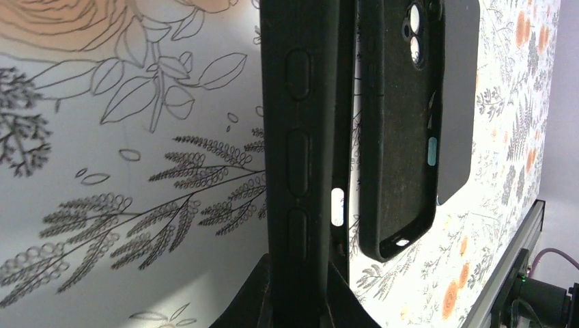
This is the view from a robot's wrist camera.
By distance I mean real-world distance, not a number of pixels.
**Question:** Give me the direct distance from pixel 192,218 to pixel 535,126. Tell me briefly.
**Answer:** 620 mm or so.

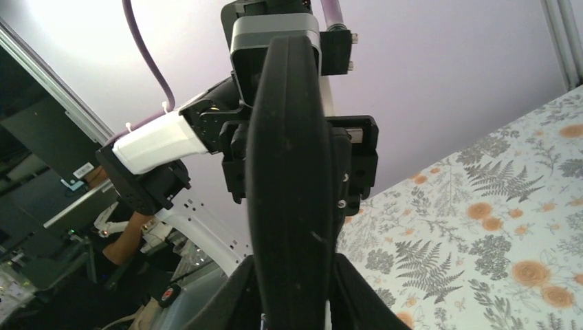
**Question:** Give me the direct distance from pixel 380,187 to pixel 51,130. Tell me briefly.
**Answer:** 931 mm or so.

